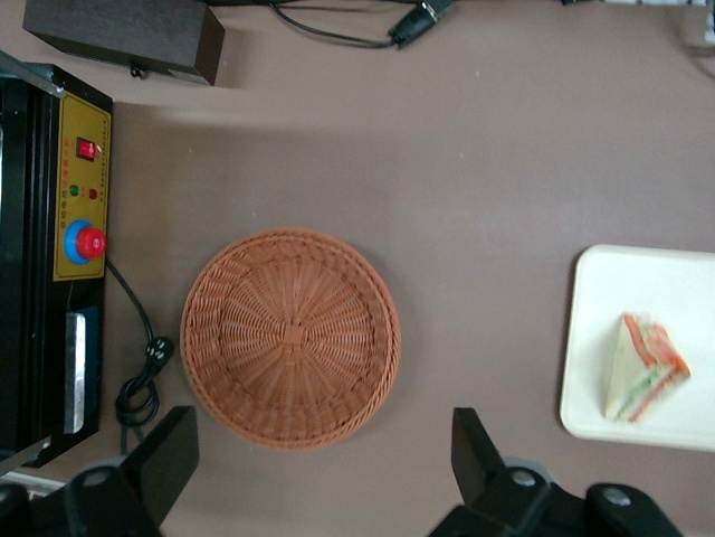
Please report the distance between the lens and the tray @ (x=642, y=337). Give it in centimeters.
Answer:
57 cm.
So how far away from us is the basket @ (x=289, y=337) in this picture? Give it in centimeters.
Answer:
Approximately 60 cm.
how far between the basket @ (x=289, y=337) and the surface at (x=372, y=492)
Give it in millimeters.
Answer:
I'd say 258 mm.
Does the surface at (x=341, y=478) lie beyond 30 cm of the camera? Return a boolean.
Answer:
True
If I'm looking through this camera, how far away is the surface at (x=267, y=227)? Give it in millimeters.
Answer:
Depth: 615 mm.
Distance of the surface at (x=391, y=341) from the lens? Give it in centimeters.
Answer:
Somewhere near 56 cm.
